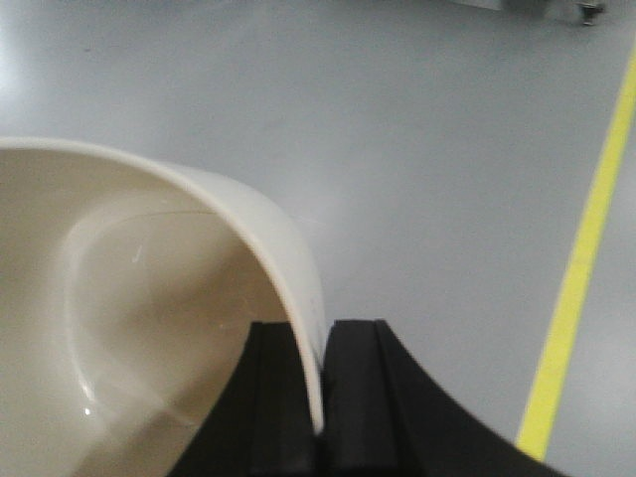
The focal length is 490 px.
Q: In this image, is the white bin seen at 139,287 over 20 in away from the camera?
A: No
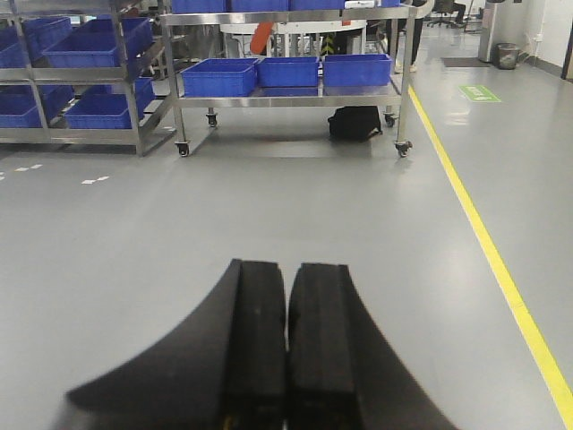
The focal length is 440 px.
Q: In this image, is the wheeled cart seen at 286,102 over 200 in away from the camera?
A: No
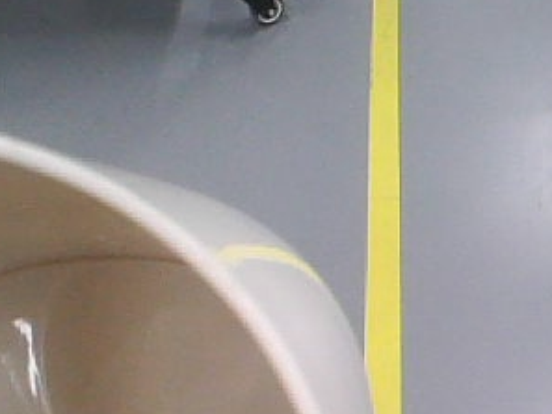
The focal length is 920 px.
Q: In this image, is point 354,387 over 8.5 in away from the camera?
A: No
